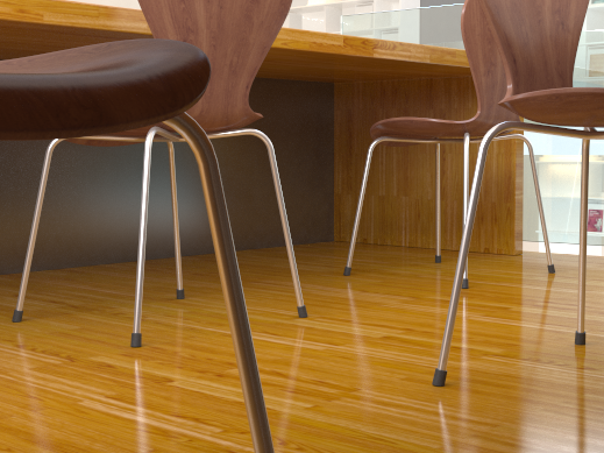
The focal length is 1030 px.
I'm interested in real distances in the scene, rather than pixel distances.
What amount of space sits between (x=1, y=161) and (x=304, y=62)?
83cm

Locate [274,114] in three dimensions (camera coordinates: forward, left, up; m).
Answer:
(3.39, 0.09, 0.37)

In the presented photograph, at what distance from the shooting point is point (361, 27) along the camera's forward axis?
361 centimetres

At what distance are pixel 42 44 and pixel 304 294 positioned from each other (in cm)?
80

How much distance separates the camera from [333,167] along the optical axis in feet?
11.9

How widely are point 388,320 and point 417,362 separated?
0.38m

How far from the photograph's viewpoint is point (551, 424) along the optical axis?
1240mm

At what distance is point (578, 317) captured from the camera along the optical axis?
172 cm

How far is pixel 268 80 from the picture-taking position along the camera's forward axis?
132 inches

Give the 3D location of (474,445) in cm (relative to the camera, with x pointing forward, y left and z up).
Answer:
(115, -19, -24)

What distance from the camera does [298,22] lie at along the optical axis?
12.1 metres

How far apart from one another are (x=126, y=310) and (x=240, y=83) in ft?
1.76

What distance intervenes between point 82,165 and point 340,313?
3.59 feet

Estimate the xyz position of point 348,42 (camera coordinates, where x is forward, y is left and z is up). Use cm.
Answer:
(253, -11, 45)

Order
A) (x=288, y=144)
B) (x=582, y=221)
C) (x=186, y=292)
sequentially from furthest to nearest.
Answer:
(x=288, y=144), (x=186, y=292), (x=582, y=221)

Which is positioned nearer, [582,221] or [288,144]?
[582,221]

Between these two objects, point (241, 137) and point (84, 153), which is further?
point (241, 137)

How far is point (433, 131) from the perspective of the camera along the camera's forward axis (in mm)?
2528

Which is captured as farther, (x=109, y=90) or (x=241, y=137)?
(x=241, y=137)

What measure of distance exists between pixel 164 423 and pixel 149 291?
1.14 m

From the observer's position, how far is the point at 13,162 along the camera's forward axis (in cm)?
268

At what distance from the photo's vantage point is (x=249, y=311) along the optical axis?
2.08 metres

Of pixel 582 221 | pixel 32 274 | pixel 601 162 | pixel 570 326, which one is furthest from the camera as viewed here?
pixel 601 162
